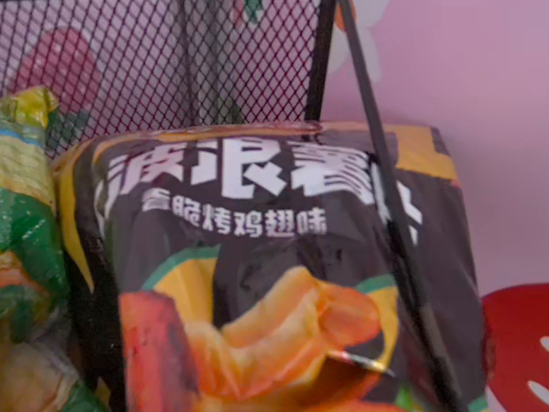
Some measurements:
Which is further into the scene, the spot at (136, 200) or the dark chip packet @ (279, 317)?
The spot at (136, 200)
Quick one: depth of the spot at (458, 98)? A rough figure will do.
21 cm
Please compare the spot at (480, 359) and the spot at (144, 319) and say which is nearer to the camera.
The spot at (144, 319)
